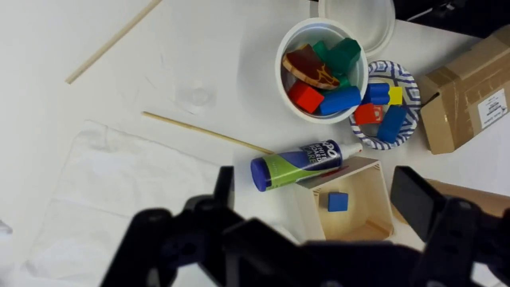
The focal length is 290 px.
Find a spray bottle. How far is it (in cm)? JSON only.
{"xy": [297, 163], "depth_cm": 42.8}
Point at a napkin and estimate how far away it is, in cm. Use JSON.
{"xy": [132, 191], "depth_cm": 41.4}
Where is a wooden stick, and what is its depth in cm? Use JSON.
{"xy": [208, 132], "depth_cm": 43.8}
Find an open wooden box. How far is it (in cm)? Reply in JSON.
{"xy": [354, 199], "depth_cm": 51.3}
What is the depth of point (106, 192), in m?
0.404
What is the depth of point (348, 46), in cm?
43.9
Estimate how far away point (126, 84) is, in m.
0.403
